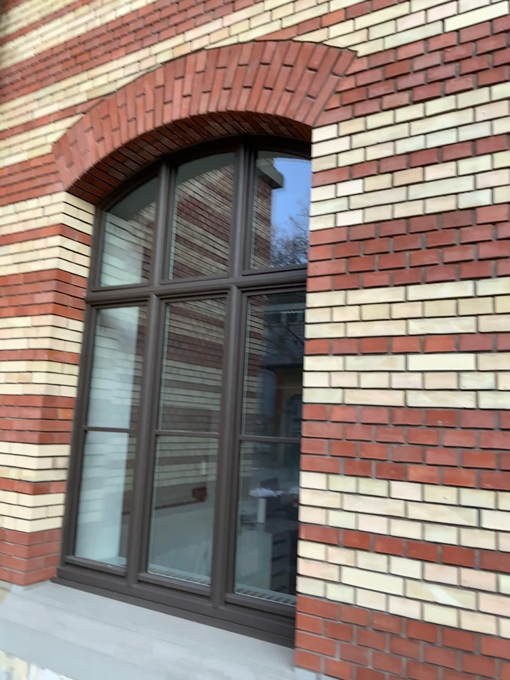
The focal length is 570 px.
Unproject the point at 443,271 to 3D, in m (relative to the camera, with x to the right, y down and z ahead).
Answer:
(0.74, -0.24, 2.21)

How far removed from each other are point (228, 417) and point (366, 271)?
1.07 metres

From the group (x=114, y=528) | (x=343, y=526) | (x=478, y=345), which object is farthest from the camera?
(x=114, y=528)

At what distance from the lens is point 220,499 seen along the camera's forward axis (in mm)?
2865

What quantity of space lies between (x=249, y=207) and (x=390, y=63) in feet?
3.27

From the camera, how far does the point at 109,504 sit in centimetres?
382

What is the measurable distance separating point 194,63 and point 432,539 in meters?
2.64

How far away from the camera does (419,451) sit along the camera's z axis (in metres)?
2.16

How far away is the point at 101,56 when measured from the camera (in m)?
3.50

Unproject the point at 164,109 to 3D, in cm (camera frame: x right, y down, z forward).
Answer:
(-50, -125, 316)

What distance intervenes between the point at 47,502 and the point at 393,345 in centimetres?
226

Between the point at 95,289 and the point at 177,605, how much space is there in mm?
1943

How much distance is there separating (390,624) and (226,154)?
102 inches

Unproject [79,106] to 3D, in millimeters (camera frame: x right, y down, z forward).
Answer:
(-1089, -1415, 3533)

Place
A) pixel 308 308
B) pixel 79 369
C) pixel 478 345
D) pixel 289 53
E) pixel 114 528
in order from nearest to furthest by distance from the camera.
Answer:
pixel 478 345, pixel 308 308, pixel 289 53, pixel 79 369, pixel 114 528

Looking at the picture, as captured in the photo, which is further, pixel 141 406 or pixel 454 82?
pixel 141 406

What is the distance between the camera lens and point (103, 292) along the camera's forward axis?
11.8 ft

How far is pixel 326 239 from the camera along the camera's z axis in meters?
2.50

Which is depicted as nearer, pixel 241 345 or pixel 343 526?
pixel 343 526

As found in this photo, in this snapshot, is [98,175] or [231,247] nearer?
[231,247]

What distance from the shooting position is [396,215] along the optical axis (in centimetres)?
235

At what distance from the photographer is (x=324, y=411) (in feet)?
7.81

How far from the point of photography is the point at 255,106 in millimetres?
2830
